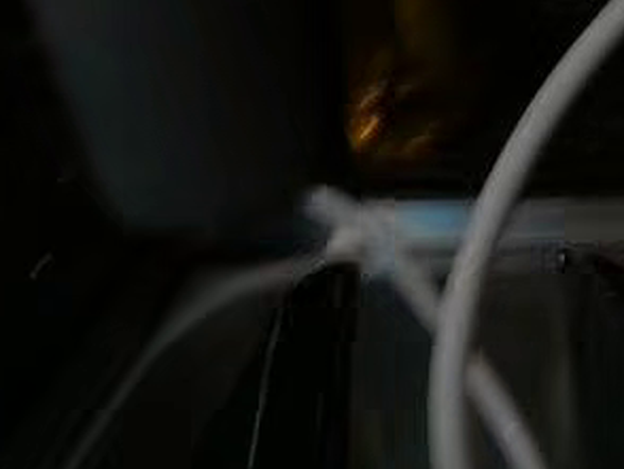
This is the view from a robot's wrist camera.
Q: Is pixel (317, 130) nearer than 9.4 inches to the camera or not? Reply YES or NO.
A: NO
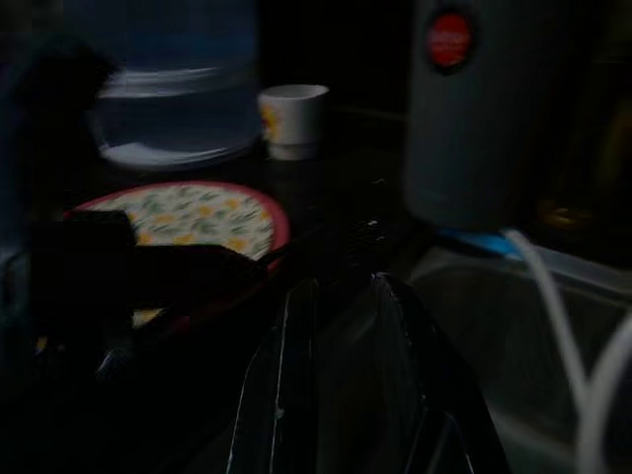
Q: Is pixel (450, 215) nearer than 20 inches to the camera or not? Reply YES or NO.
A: YES
